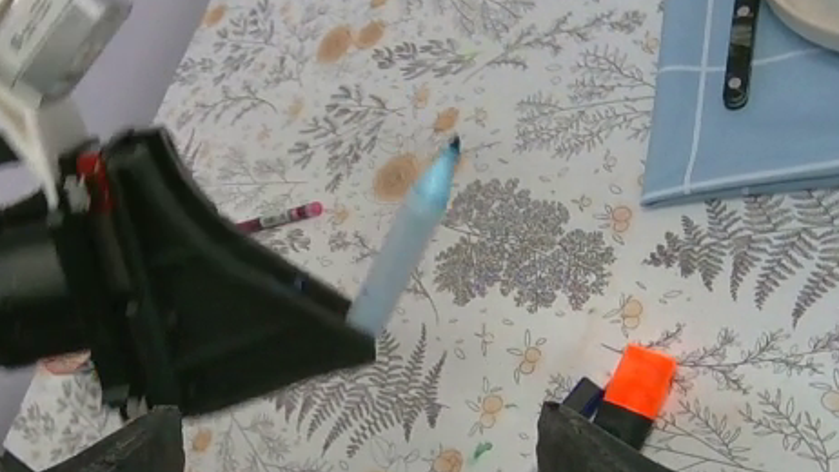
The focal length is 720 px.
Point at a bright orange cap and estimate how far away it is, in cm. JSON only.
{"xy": [643, 378], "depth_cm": 35.6}
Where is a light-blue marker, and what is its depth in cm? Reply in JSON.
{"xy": [425, 206], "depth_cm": 27.4}
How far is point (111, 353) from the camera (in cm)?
25.0
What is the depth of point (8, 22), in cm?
21.2
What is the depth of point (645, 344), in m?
0.375
